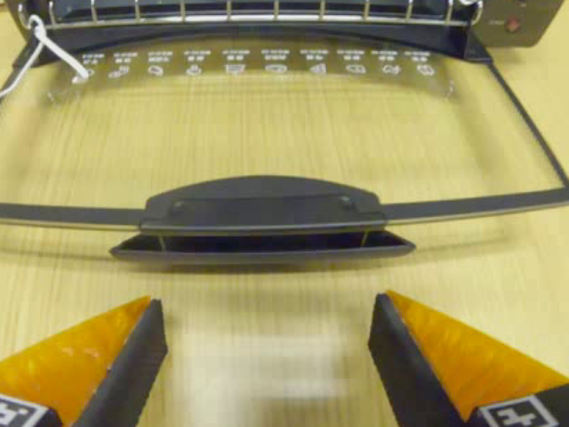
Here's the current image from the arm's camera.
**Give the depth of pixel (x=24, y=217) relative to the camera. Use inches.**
~5.8 in

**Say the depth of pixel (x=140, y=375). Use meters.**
~0.124 m

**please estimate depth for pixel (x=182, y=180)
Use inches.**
~7.7 in

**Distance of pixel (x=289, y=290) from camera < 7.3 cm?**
No

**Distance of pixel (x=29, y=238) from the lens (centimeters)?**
~17.6 cm

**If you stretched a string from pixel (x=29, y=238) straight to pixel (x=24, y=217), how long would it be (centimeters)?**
~3.6 cm

